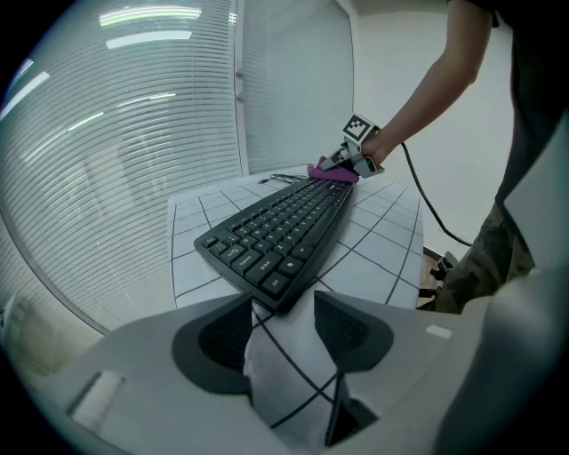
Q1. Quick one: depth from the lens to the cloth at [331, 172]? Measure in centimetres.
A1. Roughly 38.7 cm.

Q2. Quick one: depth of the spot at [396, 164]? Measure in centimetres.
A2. Roughly 71.2 cm.

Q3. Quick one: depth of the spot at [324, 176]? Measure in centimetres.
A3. Roughly 39.8 cm.

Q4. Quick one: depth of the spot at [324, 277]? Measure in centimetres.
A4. Roughly 13.4 cm.

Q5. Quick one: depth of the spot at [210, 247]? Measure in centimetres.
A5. Roughly 14.5 cm.

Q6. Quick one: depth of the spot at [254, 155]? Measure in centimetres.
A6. Roughly 57.8 cm.

